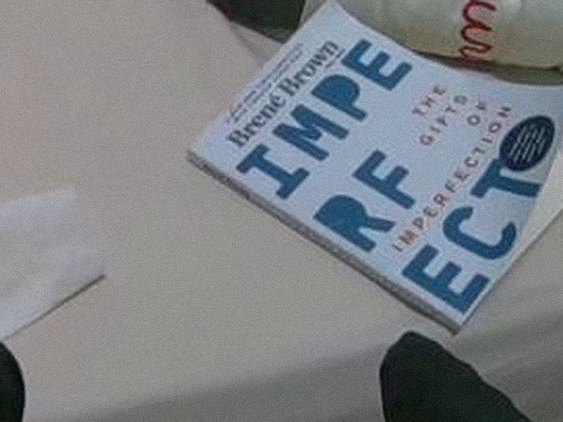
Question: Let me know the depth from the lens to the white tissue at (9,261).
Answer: Seen from the camera, the white tissue at (9,261) lies at a depth of 45.3 centimeters.

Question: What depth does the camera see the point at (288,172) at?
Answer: Along the camera's viewing axis, the point at (288,172) is 50.7 centimeters out.

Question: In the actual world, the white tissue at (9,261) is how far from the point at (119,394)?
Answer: Going straight from the white tissue at (9,261) to the point at (119,394) covers 10.2 centimeters.

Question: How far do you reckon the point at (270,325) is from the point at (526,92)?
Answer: Between the point at (270,325) and the point at (526,92), the distance is 19.7 centimeters.

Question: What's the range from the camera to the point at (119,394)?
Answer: The distance between the lens and the point at (119,394) is 41.7 centimeters.

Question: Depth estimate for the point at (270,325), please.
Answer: From the lens, the point at (270,325) is about 45.1 centimeters away.

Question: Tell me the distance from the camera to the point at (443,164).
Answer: The point at (443,164) has a depth from the camera of 50.4 centimeters.

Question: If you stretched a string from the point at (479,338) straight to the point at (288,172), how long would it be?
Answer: A string stretched from the point at (479,338) to the point at (288,172) would measure 14.0 centimeters.

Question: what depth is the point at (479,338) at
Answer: The distance from the camera to the point at (479,338) is 46.8 centimeters.

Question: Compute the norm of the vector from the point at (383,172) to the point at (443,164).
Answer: The segment joining the point at (383,172) and the point at (443,164) has a length of 3.4 centimeters.

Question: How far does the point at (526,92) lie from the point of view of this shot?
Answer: From the lens, the point at (526,92) is about 50.3 centimeters away.

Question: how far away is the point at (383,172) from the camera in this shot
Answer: The point at (383,172) sits 50.4 centimeters from the camera.

